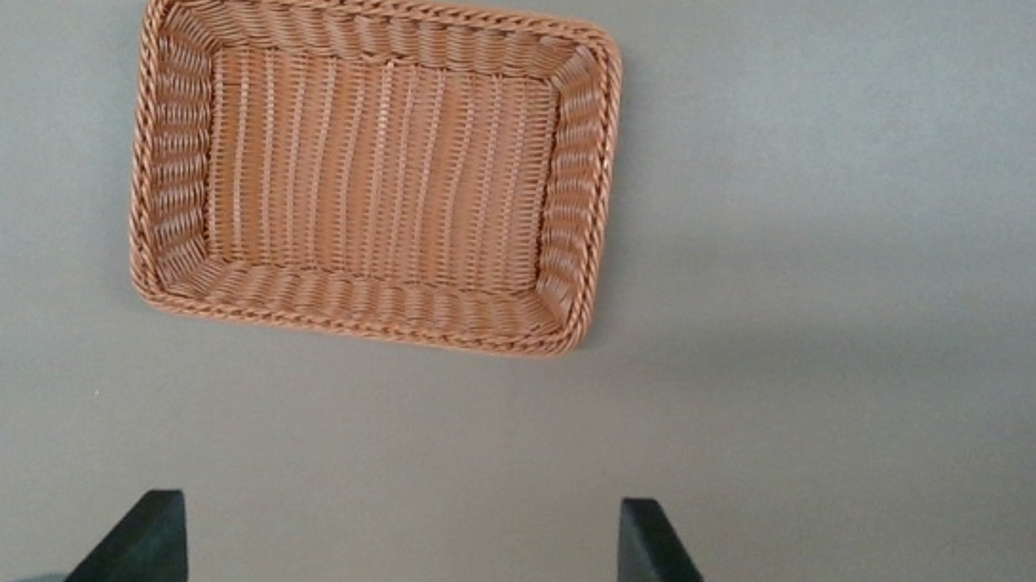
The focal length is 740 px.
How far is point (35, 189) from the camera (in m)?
0.600
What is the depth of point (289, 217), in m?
0.593
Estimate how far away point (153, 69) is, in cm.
52.4
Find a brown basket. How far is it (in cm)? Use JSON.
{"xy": [365, 164], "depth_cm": 58.9}
